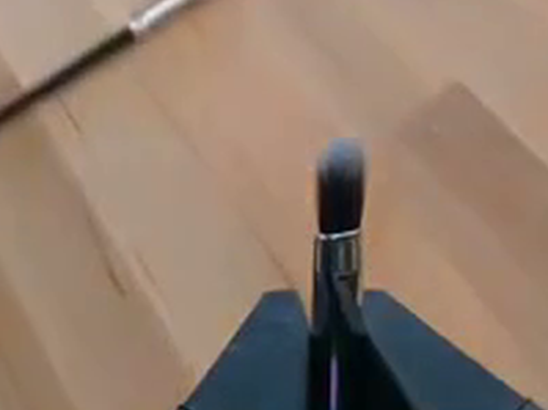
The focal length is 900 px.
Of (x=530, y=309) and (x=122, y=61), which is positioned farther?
(x=122, y=61)

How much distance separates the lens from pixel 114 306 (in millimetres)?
330

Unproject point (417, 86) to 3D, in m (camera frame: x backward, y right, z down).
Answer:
(-0.317, 0.050, -0.042)

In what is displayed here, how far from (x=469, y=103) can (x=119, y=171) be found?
0.137 meters

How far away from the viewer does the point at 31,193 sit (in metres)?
0.365

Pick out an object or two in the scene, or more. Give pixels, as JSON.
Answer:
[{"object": "thin brush", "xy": [340, 249]}]

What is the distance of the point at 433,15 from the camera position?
32.6 cm

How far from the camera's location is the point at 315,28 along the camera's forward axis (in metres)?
0.343

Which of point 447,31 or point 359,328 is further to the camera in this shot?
point 447,31

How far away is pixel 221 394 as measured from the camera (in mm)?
77

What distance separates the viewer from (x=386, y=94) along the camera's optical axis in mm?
320

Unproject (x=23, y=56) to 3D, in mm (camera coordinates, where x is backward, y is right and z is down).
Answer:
(-397, -112, -67)

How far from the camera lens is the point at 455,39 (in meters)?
0.319

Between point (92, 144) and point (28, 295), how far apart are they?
0.215 ft

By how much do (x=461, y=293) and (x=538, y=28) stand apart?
97mm

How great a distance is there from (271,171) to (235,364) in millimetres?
245

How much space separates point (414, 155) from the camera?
1.009 feet

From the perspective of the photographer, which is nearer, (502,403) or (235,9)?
(502,403)
